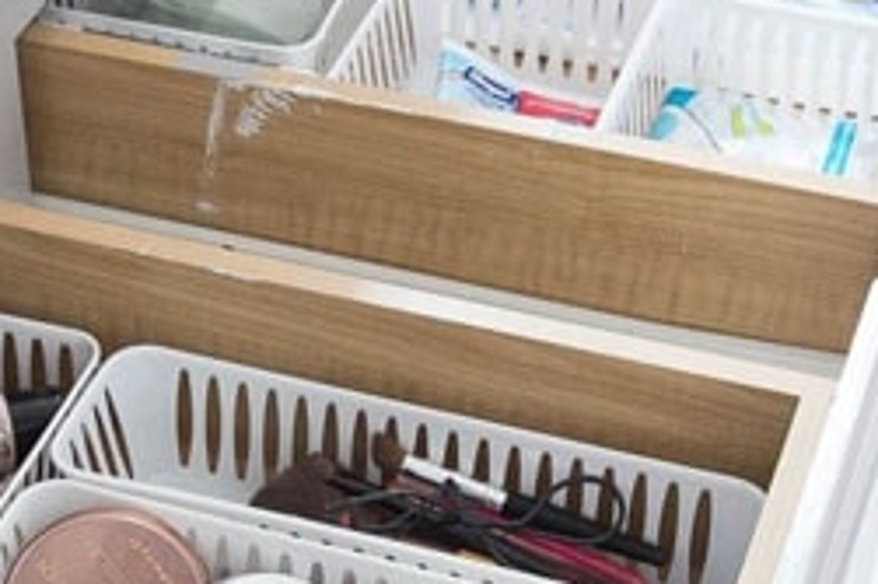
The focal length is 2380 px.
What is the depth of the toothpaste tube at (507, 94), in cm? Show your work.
Edge pixels: (436, 68), (599, 118)
Actual span across the view ≈ 8.5 cm
Apparent span = √((599 − 436)² + (118 − 68)²) = 170 px
Depth = focal length × actual span / apparent span = 2380 × 8.5 / 170 = 119.0 cm
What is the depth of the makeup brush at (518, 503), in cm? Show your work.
Edge pixels: (374, 450), (664, 564)
Actual span across the view ≈ 12.9 cm
Apparent span = √((664 − 374)² + (564 − 450)²) = 312 px
Depth = focal length × actual span / apparent span = 2380 × 12.9 / 312 = 98.4 cm
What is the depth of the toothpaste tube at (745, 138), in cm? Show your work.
Edge pixels: (653, 115), (867, 155)
Actual span across the view ≈ 10.8 cm
Apparent span = √((867 − 653)² + (155 − 115)²) = 218 px
Depth = focal length × actual span / apparent span = 2380 × 10.8 / 218 = 117.9 cm
